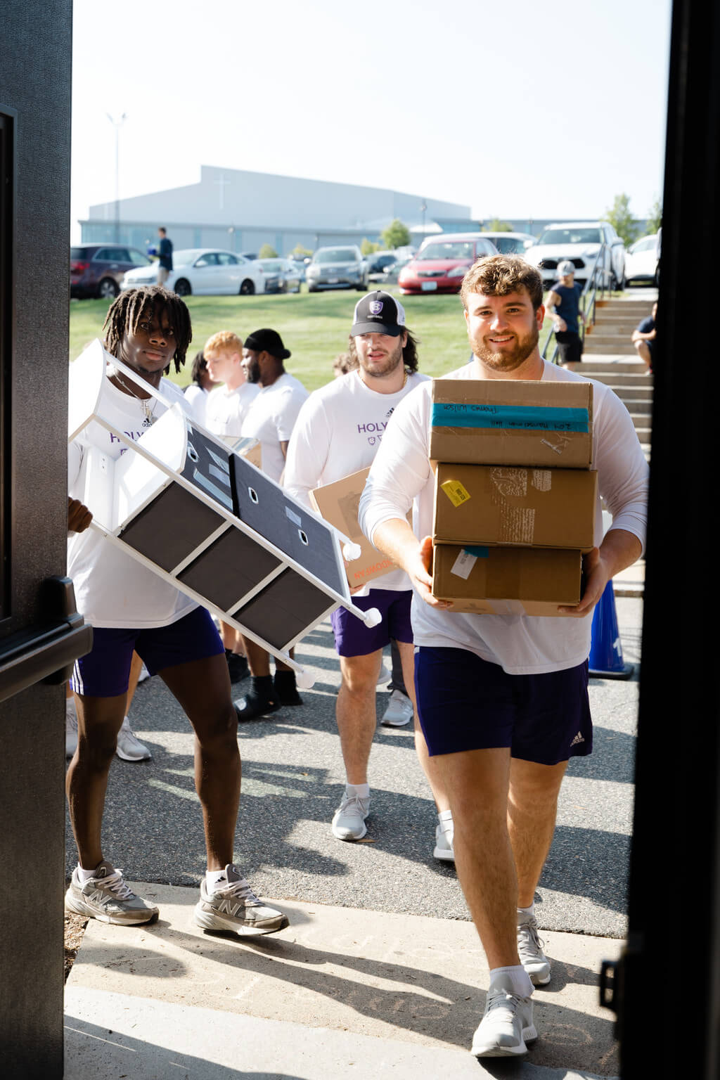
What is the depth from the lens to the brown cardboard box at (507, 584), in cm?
289.5
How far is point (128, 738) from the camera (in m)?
5.53
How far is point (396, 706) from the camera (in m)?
6.34
